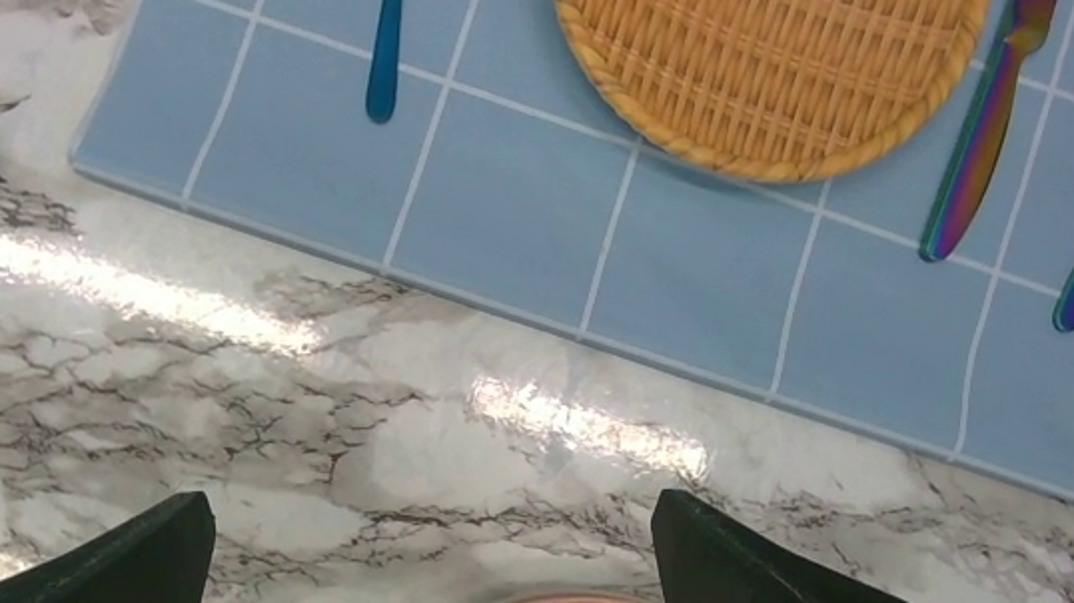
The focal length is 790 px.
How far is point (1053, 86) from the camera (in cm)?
33.4
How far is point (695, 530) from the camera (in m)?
0.123
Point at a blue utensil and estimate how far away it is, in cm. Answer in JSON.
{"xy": [382, 84], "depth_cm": 31.7}
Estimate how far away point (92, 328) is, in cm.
31.2
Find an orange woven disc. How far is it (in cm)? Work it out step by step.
Location: (777, 52)
Opposite edges: (575, 52), (973, 52)
Apparent span = 973 − 575 = 398 px
Real span ≈ 16.0 cm
Depth = focal length × real span ÷ apparent span = 790 × 16.0 ÷ 398 = 31.8 cm
